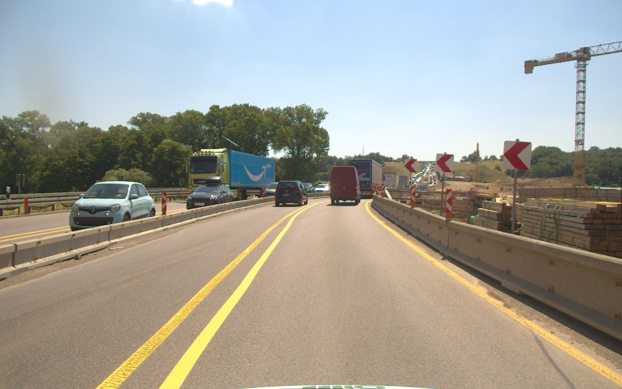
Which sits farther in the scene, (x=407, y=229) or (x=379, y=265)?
(x=407, y=229)

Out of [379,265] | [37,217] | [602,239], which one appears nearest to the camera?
[379,265]

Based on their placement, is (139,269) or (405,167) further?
(405,167)

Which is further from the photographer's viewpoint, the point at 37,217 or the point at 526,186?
the point at 526,186

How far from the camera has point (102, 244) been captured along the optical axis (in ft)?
39.1

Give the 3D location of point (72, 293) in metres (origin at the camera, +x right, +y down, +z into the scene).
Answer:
(-3.43, 1.37, 7.36)

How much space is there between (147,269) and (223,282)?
5.87 feet

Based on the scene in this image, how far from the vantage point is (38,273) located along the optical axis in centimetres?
891

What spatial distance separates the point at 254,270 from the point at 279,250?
2.87 m

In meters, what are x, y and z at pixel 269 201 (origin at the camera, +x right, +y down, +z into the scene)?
(-3.44, 0.68, 38.25)

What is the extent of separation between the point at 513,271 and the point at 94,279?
6.77 metres

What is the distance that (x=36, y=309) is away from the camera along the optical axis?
6.38m

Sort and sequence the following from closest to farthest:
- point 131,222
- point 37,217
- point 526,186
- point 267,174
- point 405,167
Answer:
point 131,222 < point 405,167 < point 37,217 < point 526,186 < point 267,174

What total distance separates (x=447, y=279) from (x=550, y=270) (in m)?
2.32

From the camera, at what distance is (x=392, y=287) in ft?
27.6

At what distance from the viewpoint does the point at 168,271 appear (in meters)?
9.30

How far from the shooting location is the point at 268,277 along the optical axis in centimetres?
889

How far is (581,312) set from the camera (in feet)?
20.2

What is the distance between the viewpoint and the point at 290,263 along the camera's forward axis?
1063 centimetres

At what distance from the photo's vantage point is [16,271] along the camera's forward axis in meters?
8.44

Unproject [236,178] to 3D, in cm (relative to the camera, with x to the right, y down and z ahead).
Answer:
(-665, -103, 4380)

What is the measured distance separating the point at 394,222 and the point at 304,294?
14009mm

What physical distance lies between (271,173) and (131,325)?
4869 centimetres
